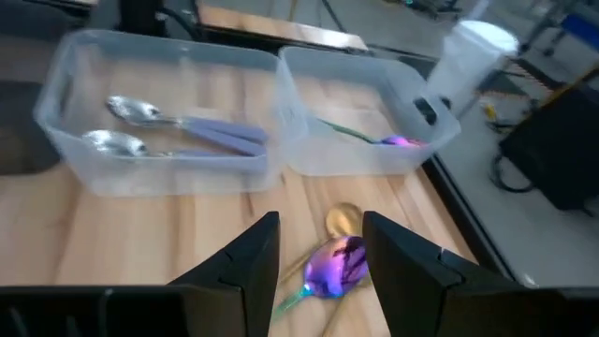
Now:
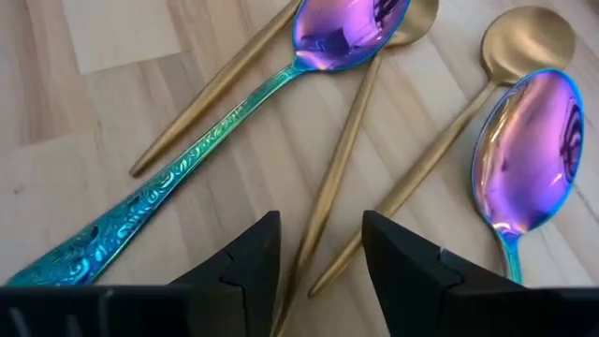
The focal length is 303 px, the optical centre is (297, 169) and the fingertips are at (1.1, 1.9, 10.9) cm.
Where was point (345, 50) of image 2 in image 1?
[327, 292]
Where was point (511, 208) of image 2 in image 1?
out of view
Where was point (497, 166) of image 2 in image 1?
out of view
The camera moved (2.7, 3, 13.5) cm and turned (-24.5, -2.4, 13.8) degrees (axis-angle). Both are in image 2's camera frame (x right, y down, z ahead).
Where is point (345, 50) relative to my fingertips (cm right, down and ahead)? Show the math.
Same point in image 1: (327, 292)
Lens distortion: small
Without the rotation = (327, 292) rotated by (24.5, 2.4, -13.8) degrees = (349, 146)
Shift in y = 146 - 50 = 96 px
Pixels from centre = 146 - 169 = -23 px
Depth = (focal length × move down - pixels from centre × move ahead) / shift = (303 × 3 - (-23) × 13.5) / 96 = (909 - (-310.5)) / 96 = 1219.5 / 96 = 12.7 cm
Right of the camera = (x - centre x) × depth / focal length = (345 - 297) × 12.7 / 303 = 2.0 cm
Down from the camera = (y - centre y) × depth / focal length = (50 - 169) × 12.7 / 303 = -5.0 cm
Offset = (right, down, depth) - fingertips = (2.0, -5.0, 12.7) - (1.1, 1.9, 10.9) = (0.9, -6.9, 1.8) cm
Between the fingers? no
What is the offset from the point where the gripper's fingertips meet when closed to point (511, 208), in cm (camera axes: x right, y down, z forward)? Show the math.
Same point in image 1: out of view, so can't triangulate
Estimated depth ≈ 11.5 cm
Right of the camera = (x - centre x) × depth / focal length = (511 - 297) × 11.5 / 303 = 8.1 cm
Down from the camera = (y - centre y) × depth / focal length = (208 - 169) × 11.5 / 303 = 1.5 cm
Offset = (right, down, depth) - fingertips = (8.1, 1.5, 11.5) - (1.1, 1.9, 10.9) = (7.0, -0.4, 0.6) cm
Between the fingers? no
